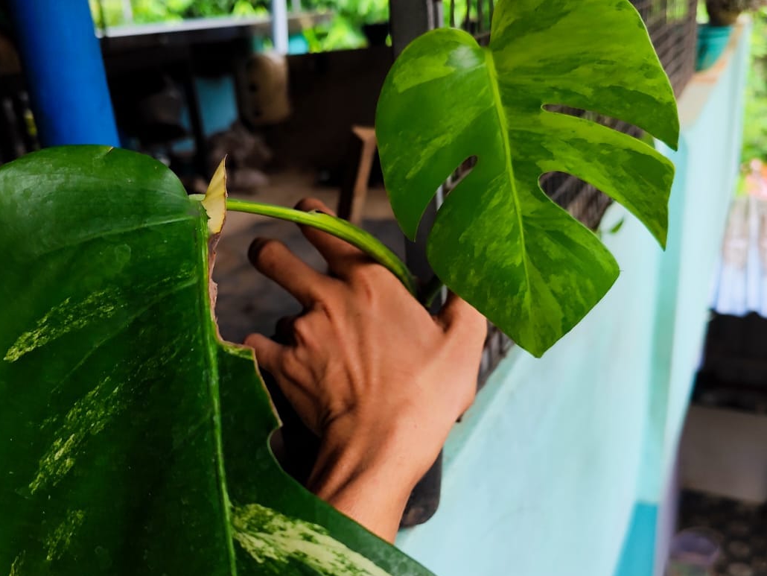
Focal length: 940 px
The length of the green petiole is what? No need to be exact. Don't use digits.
twelve centimetres
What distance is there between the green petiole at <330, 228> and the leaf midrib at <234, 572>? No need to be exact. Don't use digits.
eighteen centimetres
